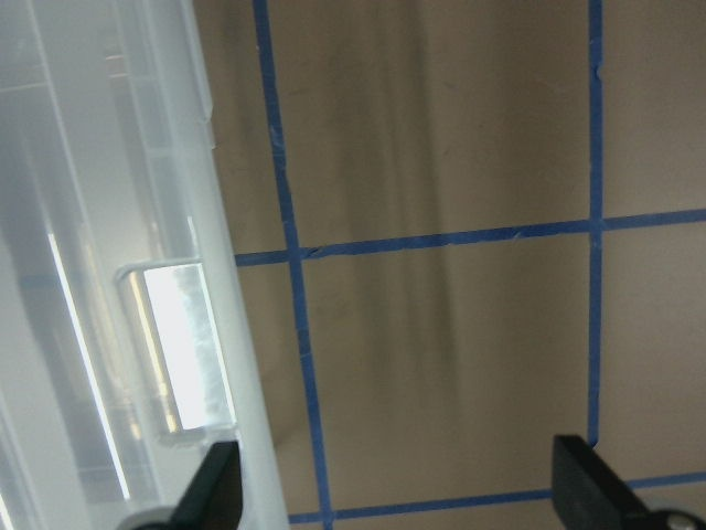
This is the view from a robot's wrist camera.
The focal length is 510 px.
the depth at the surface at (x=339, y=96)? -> 37.2 cm
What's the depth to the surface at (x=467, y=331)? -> 41.6 cm
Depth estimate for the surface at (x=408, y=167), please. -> 38.5 cm
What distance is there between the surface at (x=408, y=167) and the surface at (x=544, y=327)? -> 17.2 cm
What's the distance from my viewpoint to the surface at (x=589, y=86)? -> 37.4 cm
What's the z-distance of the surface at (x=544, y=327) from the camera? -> 41.7 cm
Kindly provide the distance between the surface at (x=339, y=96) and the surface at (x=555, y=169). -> 17.2 cm
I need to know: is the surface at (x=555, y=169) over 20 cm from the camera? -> yep
